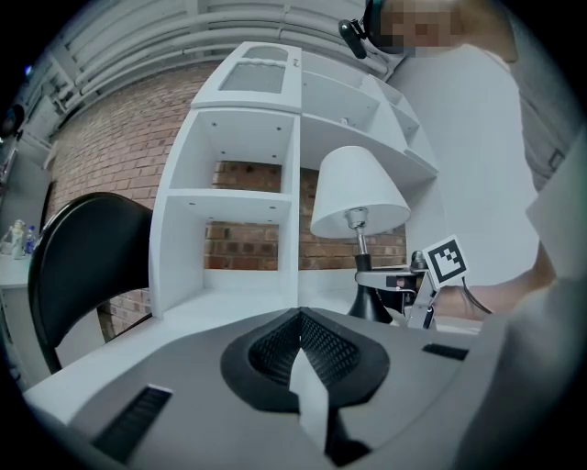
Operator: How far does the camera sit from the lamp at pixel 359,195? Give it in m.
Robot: Roughly 0.214m.
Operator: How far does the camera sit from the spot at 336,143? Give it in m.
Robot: Roughly 0.402m.
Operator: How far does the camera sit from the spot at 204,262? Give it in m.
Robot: Roughly 0.477m.
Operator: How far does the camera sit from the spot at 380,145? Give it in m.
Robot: Roughly 0.377m.
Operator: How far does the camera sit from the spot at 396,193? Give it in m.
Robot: Roughly 0.215m.
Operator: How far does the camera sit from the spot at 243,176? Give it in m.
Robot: Roughly 0.549m.
